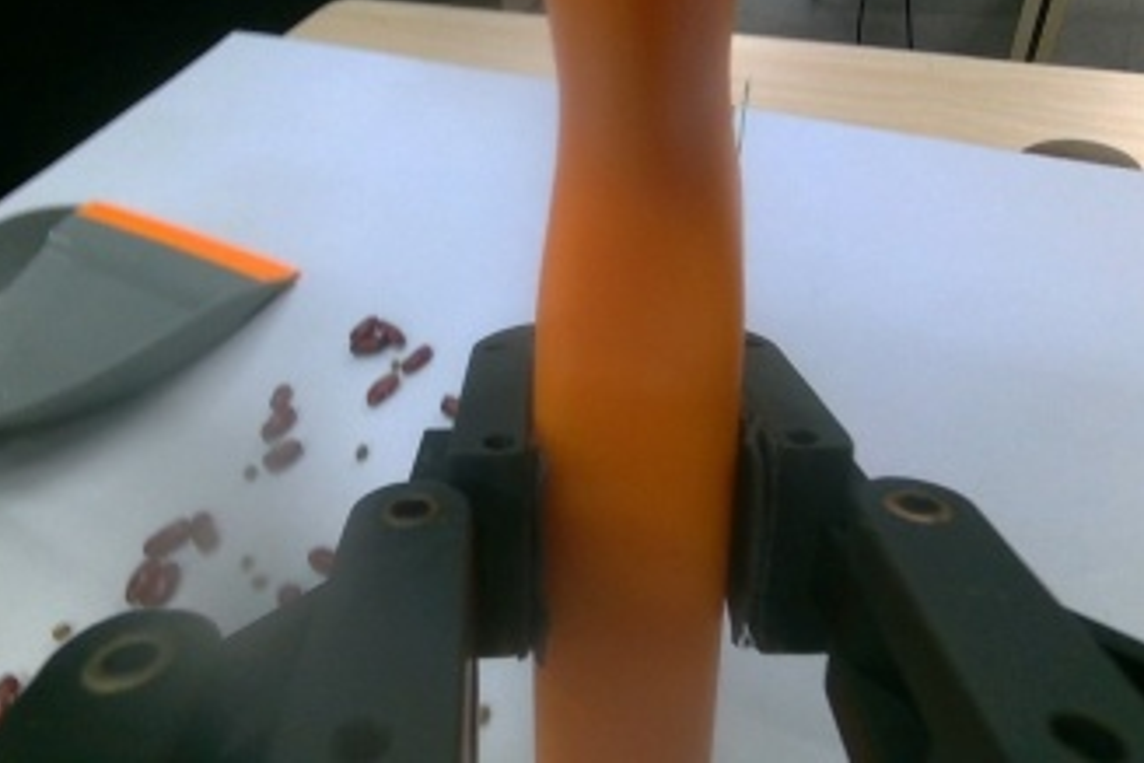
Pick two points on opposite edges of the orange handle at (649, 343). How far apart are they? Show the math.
Real size ≈ 2.1 cm
Edges: (537, 343), (739, 343)
Size in the image = 739 - 537 = 202 px
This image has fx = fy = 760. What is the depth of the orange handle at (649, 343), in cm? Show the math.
Depth = focal length · real size / size in the image = 760 · 2.1 / 202 = 7.9 cm
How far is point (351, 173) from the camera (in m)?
0.410
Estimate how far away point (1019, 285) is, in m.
0.270
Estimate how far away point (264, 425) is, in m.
0.299
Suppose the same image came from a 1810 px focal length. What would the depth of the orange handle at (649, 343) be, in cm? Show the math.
Depth = focal length · real size / size in the image = 1810 · 2.1 / 202 = 18.8 cm
